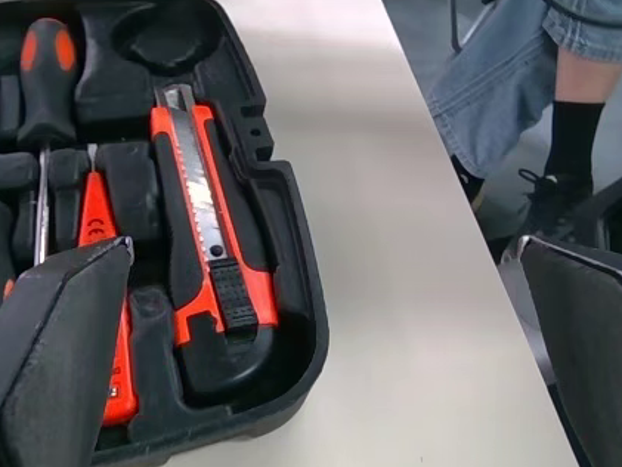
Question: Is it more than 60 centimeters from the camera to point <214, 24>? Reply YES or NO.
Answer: NO

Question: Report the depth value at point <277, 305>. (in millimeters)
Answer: approx. 211 millimeters

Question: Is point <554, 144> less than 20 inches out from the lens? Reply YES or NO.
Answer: NO

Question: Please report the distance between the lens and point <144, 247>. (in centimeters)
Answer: approx. 22.4 centimeters

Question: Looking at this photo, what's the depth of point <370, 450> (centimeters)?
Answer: approx. 19.6 centimeters

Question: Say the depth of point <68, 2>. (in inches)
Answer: approx. 11.2 inches

